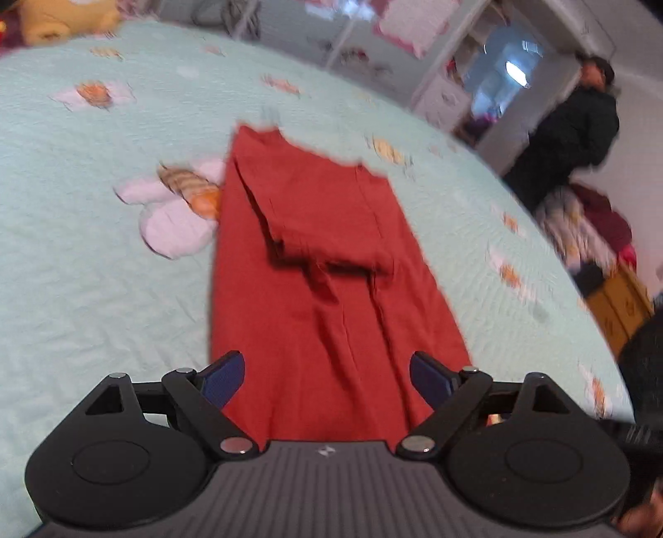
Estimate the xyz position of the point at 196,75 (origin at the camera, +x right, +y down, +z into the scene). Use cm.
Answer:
(-27.2, -43.1, 49.6)

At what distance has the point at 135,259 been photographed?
7.76 inches

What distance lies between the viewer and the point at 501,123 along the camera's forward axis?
2.420m

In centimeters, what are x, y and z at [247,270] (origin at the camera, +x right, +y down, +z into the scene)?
(-6.1, -0.8, 23.3)

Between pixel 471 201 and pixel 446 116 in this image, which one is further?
pixel 446 116

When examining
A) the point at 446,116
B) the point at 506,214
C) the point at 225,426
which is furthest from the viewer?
the point at 446,116

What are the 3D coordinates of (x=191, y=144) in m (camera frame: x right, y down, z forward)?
(-0.164, -0.167, 0.324)

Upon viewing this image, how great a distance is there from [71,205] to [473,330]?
436mm

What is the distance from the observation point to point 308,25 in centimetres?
154.4

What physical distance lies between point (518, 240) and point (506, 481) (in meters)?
0.844

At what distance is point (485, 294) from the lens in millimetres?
407

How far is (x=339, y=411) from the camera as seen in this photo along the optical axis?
0.607ft

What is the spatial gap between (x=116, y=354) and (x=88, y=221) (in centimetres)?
12.2

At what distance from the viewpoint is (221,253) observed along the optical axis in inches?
9.13

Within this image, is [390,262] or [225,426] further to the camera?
[390,262]

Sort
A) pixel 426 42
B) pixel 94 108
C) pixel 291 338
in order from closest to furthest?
1. pixel 291 338
2. pixel 94 108
3. pixel 426 42

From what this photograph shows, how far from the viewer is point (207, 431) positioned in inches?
2.52

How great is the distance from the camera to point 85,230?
186 millimetres

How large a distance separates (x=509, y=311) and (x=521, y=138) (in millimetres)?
2504

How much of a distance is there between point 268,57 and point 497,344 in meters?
1.137

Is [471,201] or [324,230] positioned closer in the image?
[324,230]

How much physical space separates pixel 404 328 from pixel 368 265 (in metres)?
0.069

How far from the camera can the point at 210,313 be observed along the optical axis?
201mm
